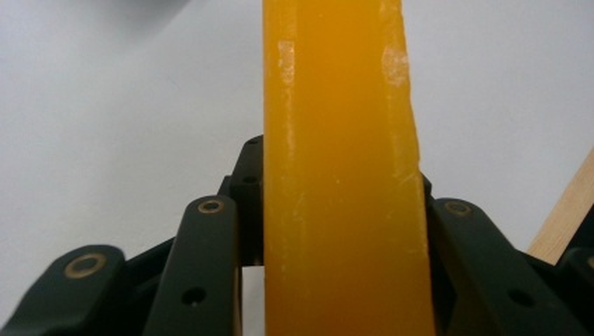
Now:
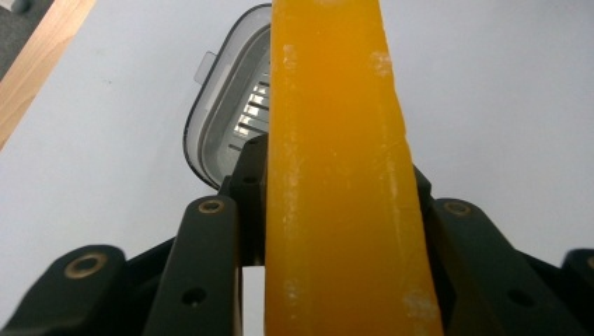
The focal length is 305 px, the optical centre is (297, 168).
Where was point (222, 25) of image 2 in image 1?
out of view
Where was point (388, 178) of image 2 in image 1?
moved
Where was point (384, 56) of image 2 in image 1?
moved
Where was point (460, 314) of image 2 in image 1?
on the gripper
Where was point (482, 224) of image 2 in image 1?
on the gripper
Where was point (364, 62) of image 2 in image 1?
moved
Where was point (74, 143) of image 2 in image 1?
out of view
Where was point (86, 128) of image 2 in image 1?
out of view
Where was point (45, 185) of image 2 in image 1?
out of view
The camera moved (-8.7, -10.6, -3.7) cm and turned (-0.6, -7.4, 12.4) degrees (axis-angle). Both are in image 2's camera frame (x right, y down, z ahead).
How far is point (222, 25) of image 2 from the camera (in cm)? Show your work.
Match in image 1: out of view, so can't triangulate
Depth ~ 25.5 cm
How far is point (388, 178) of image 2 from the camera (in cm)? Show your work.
Match in image 1: it moved, so can't triangulate
Depth ~ 7.3 cm
